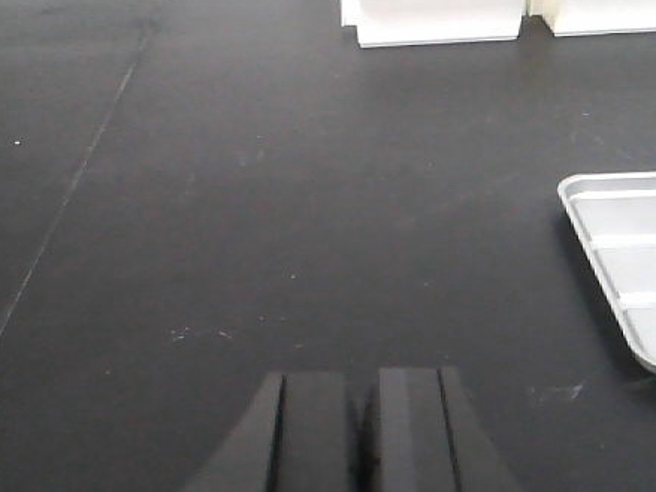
* **point (576, 319) observed depth:** 32 cm
* **lens-to-point (106, 350) distance:** 32 cm
* **point (567, 283) depth value:** 34 cm
* **point (32, 374) depth from viewpoint:** 31 cm
* **measured distance point (168, 231) to point (576, 319):** 21 cm
* **depth to point (168, 231):** 39 cm
* **depth reading for point (489, 59):** 55 cm
* **distance from camera to point (368, 90):** 52 cm
